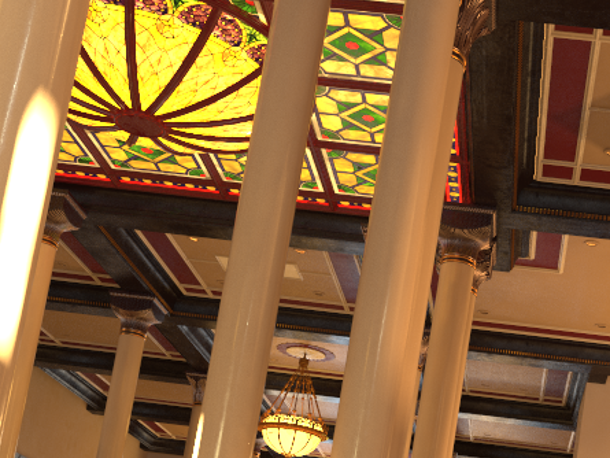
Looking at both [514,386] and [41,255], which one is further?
[514,386]

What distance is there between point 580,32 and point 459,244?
3164 millimetres

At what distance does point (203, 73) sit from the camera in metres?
10.8

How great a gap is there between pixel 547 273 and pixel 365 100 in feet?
14.2

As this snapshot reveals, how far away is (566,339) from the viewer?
55.2 feet

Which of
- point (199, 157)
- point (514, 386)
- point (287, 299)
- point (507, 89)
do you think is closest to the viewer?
point (507, 89)

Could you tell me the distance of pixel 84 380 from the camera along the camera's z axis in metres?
24.5

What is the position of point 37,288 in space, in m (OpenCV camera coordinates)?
(-2.96, 0.71, 13.97)

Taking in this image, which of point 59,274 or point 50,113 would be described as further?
point 59,274

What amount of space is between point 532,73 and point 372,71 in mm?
1435

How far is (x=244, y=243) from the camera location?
7568 mm

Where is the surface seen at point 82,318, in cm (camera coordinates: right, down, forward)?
(-360, 150, 2027)

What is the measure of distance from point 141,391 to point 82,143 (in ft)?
39.5

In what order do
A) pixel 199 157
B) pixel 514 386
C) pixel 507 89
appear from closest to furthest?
1. pixel 507 89
2. pixel 199 157
3. pixel 514 386

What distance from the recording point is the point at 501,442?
939 inches

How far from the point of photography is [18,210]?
404 cm

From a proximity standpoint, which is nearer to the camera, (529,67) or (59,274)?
(529,67)

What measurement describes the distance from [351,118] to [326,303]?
19.0 feet

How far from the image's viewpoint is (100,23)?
10.5 meters

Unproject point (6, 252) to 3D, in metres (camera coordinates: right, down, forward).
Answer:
(-0.93, 0.09, 3.98)

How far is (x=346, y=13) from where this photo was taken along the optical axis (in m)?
10.2

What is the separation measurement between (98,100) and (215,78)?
43.8 inches

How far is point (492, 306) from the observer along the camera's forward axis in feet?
53.1
